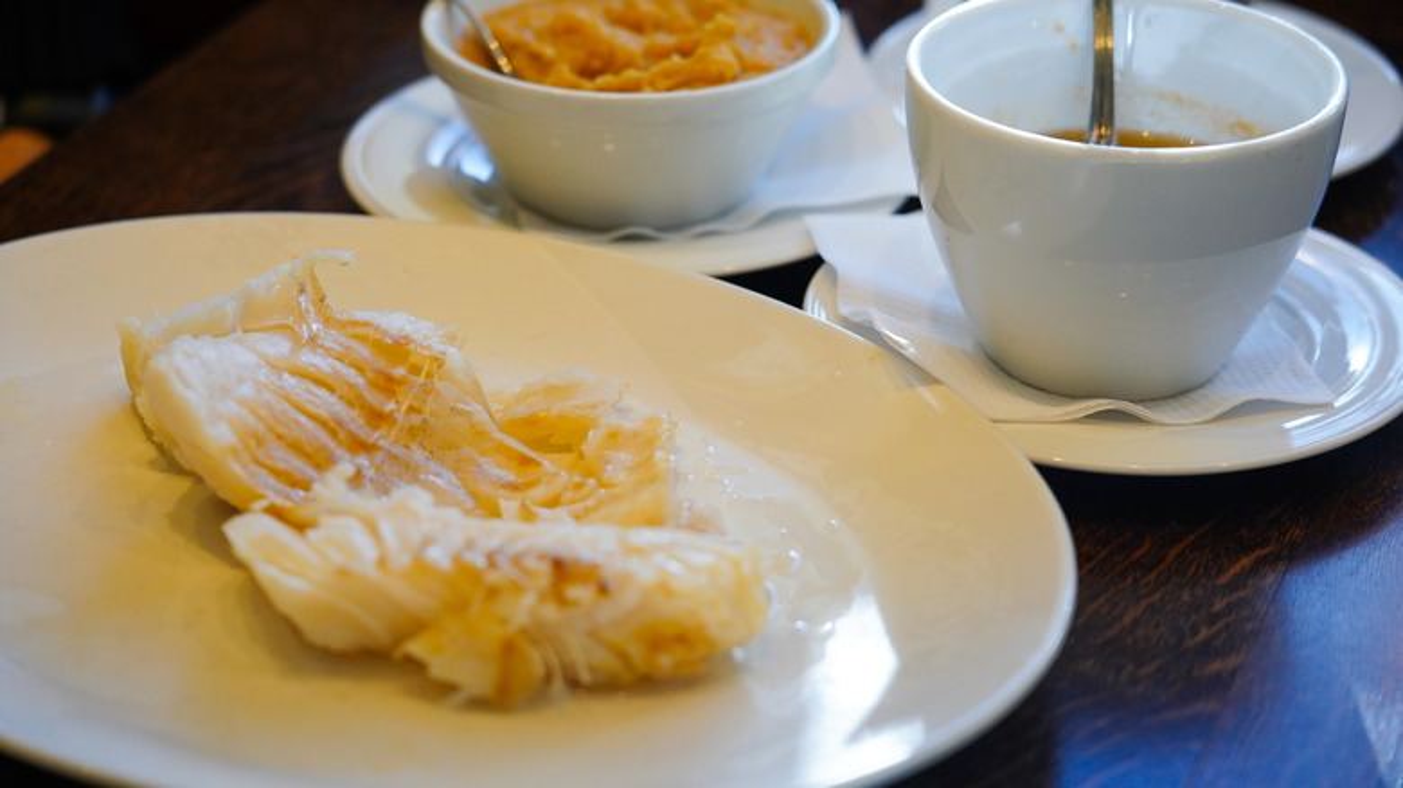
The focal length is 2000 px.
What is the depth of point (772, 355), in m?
0.43
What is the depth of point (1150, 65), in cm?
47.6
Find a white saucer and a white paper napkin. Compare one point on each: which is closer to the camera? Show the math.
White saucer: at (428, 197), depth ≈ 52.7 cm
White paper napkin: at (954, 353), depth ≈ 45.2 cm
Compare the depths: 45.2 < 52.7
Closer: white paper napkin
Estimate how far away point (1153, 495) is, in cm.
41.9
